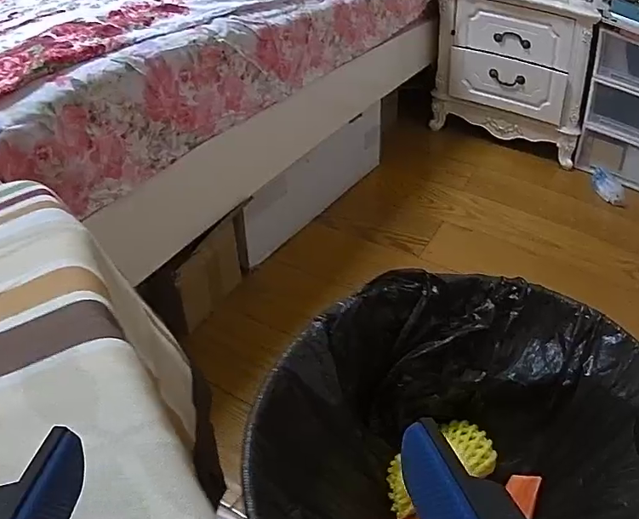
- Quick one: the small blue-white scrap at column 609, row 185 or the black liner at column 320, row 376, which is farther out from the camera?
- The small blue-white scrap.
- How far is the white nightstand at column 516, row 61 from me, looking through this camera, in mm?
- Around 1543 mm.
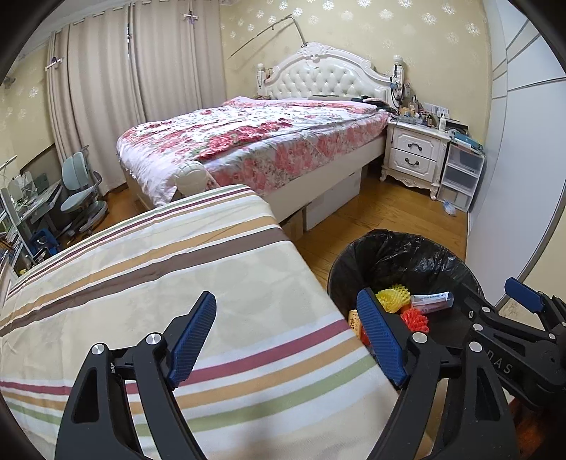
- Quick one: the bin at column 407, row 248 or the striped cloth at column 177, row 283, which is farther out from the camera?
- The bin.
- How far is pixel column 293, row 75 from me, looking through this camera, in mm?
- Around 2039 mm.
